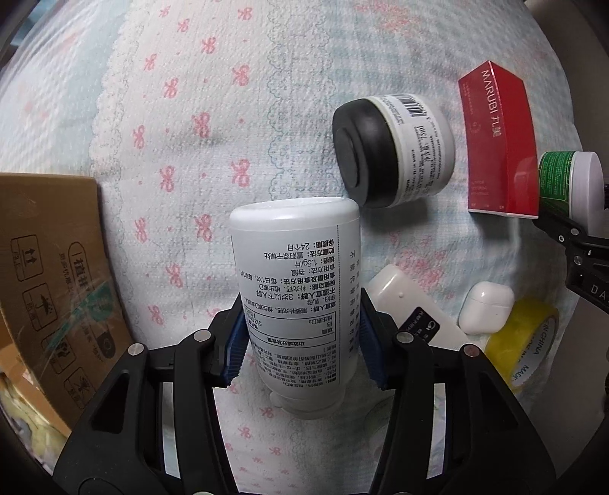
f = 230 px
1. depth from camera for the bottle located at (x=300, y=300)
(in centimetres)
8.3cm
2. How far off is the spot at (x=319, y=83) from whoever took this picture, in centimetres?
13.7cm
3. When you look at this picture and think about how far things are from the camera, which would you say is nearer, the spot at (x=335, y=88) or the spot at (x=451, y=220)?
the spot at (x=335, y=88)
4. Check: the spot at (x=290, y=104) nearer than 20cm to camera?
yes
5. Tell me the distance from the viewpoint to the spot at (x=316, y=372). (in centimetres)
8.6cm
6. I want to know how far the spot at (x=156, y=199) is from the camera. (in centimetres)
13.8cm
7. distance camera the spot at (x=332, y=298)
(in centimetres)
8.6cm
